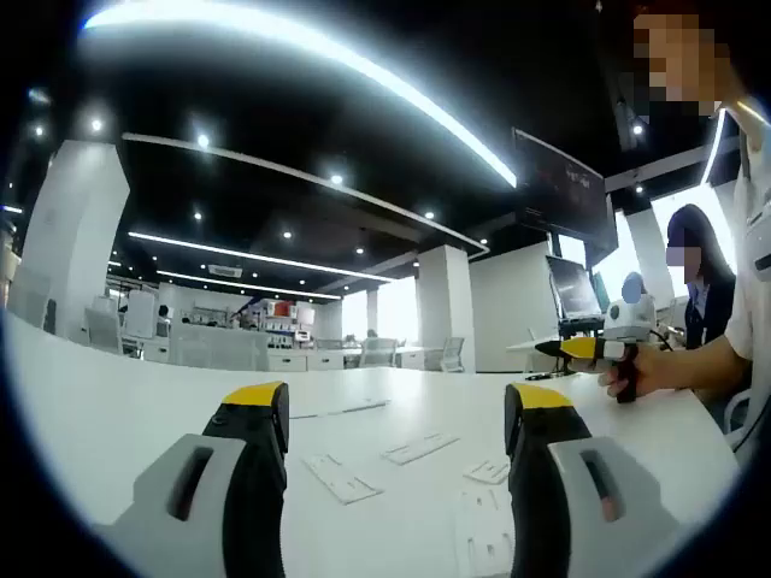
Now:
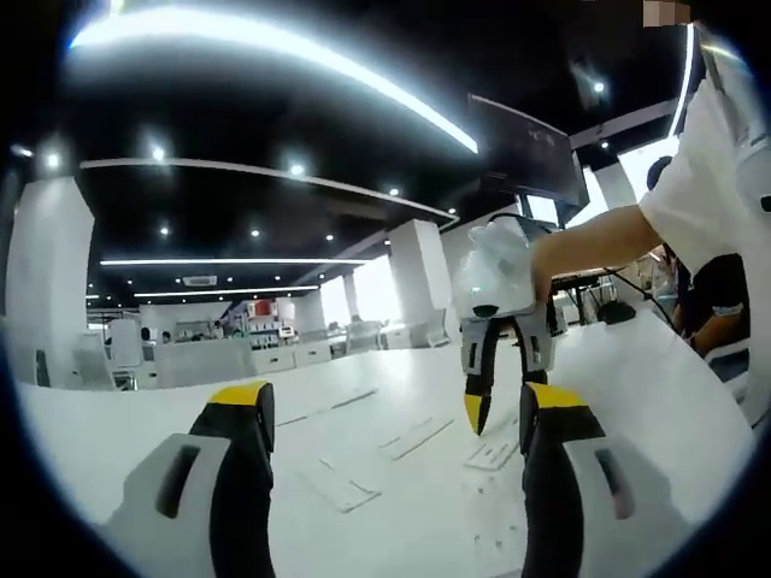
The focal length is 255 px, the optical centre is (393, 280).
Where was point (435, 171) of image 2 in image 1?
[471, 200]
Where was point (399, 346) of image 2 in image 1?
[412, 366]
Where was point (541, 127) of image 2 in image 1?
[579, 167]
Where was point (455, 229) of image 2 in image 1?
[485, 260]
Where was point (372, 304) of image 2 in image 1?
[392, 322]
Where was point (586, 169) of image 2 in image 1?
[618, 212]
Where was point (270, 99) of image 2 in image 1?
[319, 106]
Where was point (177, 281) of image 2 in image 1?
[202, 267]
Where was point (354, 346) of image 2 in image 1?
[368, 360]
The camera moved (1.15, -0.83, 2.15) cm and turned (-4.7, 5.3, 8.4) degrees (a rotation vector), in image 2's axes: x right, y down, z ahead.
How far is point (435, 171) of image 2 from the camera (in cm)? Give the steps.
In image 1: (471, 200)
Lens distortion: too large to triangulate
Estimated depth ~ 354.8 cm
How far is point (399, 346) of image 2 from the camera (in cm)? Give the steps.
In image 1: (412, 366)
Lens distortion: small
With the camera's turn undone = (412, 366) rotated by (4.7, -5.3, -8.4) degrees = (399, 341)
Disparity in y = 341 - 346 = -5 px, too small to triangulate
Estimated depth ~ 328.4 cm
